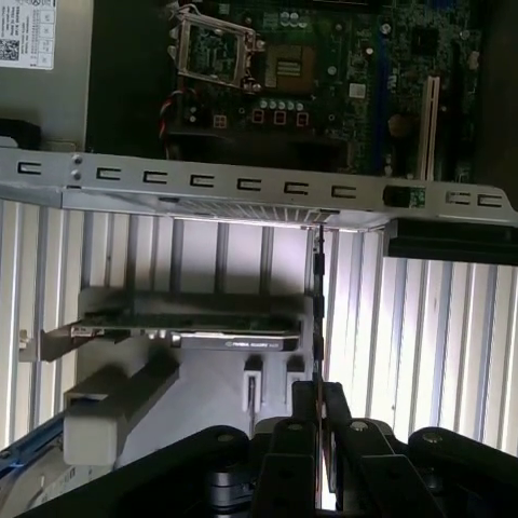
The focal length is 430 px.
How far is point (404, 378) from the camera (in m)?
0.37
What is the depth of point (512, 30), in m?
0.29
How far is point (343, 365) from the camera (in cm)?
37.2
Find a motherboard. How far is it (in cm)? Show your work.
Location: (331, 86)
Opposite edges: (174, 73), (476, 91)
Span in pixels = √((476 − 174)² + (91 − 73)²) = 303 px
Physical span ≈ 24.5 cm
Depth = focal length × physical span ÷ span in pixels = 430 × 24.5 ÷ 303 = 34.8 cm
